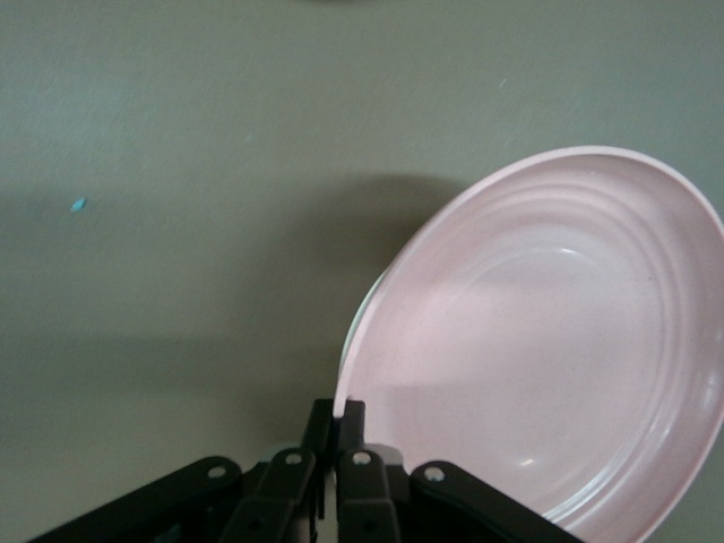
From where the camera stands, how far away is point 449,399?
188 millimetres

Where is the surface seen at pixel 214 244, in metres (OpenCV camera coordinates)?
(-0.083, -0.017, 0.239)

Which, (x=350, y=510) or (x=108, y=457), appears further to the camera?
(x=108, y=457)

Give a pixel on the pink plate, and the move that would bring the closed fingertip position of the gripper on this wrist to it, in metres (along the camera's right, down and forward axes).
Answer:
(543,341), offset (0.088, -0.034, 0.028)

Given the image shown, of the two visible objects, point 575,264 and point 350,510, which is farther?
point 575,264

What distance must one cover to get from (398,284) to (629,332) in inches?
4.56

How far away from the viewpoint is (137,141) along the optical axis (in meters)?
0.23

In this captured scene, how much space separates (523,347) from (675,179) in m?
0.09

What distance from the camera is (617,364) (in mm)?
202

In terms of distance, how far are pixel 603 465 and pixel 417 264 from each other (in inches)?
5.60

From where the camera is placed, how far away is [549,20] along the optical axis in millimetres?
238

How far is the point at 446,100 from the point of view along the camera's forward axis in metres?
0.24

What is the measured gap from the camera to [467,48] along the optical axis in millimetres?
235

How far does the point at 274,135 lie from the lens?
0.23 metres

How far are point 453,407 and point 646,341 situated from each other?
0.318ft

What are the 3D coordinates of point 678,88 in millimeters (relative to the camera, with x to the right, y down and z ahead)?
(183, -110, 254)

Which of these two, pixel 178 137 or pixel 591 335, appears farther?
pixel 178 137

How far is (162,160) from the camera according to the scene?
8.97 inches
